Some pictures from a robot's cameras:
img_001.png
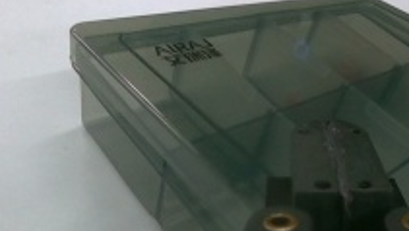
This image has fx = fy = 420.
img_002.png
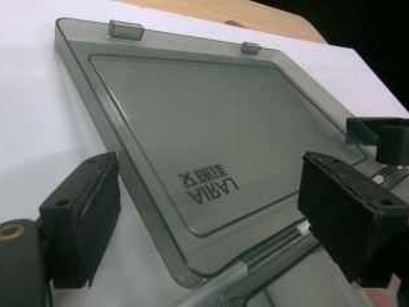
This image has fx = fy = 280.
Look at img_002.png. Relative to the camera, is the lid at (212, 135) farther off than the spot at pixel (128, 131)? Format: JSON {"estimate": true}
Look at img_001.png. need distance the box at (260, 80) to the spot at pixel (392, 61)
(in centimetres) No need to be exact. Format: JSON {"estimate_cm": 9}
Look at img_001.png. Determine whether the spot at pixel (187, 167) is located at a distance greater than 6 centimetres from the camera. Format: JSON {"estimate": true}
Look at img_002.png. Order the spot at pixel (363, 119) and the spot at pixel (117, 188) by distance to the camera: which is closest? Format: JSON {"estimate": "spot at pixel (117, 188)"}
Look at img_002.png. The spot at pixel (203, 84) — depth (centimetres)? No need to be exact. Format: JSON {"estimate_cm": 18}
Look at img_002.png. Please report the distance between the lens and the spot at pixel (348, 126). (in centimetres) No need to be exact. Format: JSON {"estimate_cm": 23}
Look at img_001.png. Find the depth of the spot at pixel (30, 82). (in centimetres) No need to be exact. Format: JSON {"estimate_cm": 21}
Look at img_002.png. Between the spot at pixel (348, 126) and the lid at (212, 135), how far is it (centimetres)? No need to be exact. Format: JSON {"estimate_cm": 14}
